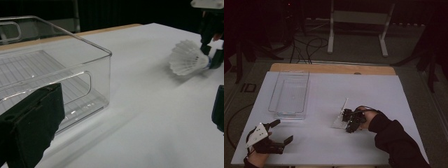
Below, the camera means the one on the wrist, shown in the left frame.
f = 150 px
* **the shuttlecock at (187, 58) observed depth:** 28.1 cm
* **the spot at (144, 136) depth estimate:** 17.6 cm
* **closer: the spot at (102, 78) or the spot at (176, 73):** The spot at (102, 78)
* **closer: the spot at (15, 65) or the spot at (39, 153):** The spot at (39, 153)
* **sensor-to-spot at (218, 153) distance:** 15.8 cm
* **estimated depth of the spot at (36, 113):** 6.6 cm
